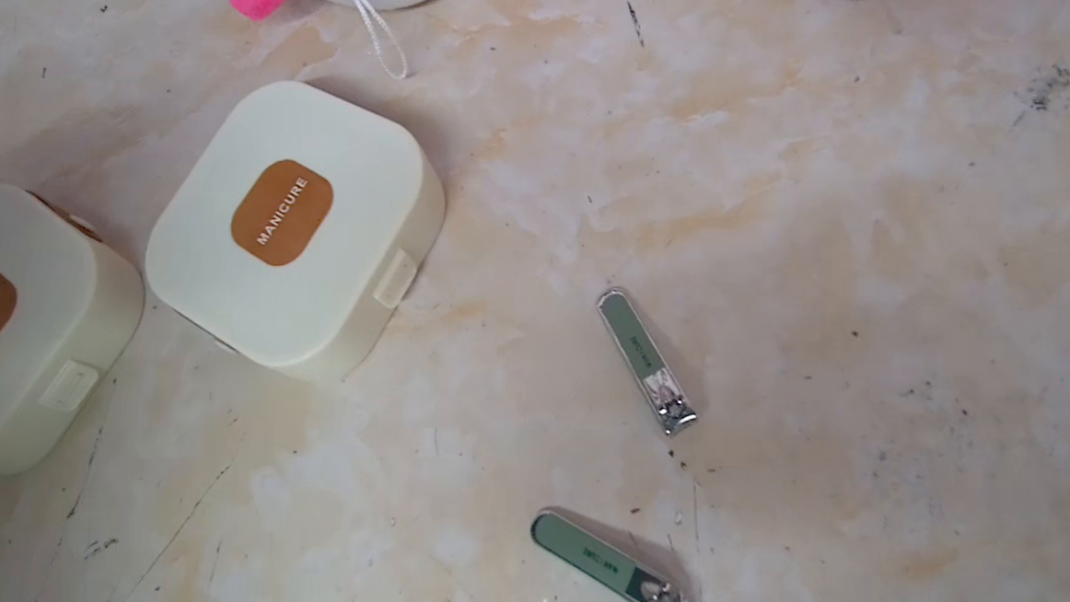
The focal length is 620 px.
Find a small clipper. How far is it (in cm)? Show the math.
Position in the image: (657, 385)
Endpoints: (604, 293), (684, 428)
Size in the image = √((684 − 604)² + (428 − 293)²) = 157 px
Actual size ≈ 5.8 cm
Distance = focal length × actual size / size in the image = 620 × 5.8 / 157 = 22.9 cm
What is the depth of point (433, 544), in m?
0.234
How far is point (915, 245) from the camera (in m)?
0.232
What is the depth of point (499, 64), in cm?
30.0
